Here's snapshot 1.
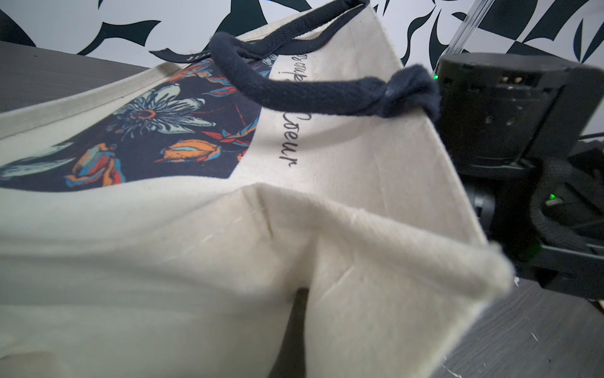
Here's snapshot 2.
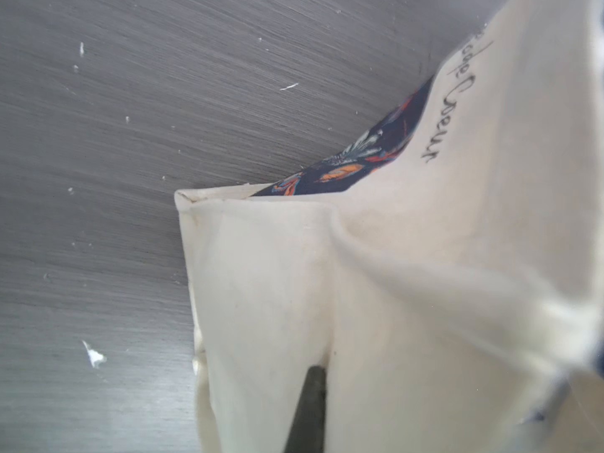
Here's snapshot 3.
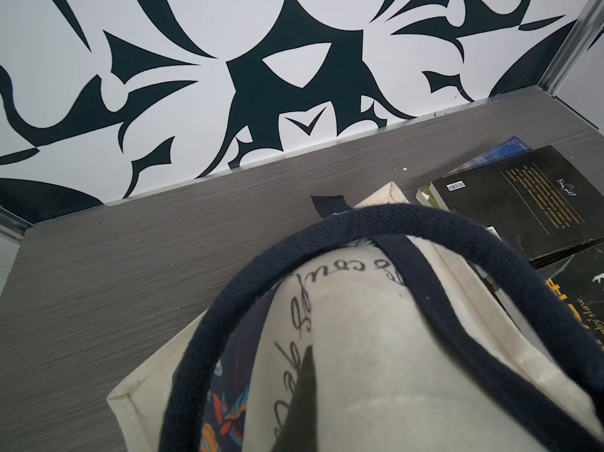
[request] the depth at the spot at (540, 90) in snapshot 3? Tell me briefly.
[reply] Looks like 54 cm.
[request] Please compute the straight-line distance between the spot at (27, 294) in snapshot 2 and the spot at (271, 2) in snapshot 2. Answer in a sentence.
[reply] It comes to 35 cm.
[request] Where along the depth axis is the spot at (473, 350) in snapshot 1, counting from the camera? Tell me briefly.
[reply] Roughly 24 cm.
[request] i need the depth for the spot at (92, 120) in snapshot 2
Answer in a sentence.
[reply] The depth is 25 cm.
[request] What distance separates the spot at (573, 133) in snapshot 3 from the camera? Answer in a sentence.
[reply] The spot at (573, 133) in snapshot 3 sits about 47 cm away.
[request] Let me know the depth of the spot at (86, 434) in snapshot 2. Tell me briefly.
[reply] Estimated at 23 cm.
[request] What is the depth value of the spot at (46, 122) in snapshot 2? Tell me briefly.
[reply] Approximately 25 cm.
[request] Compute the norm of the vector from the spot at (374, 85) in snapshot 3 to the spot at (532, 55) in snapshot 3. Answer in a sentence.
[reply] I get 38 cm.
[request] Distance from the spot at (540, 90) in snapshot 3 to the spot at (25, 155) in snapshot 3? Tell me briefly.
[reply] Estimated: 103 cm.
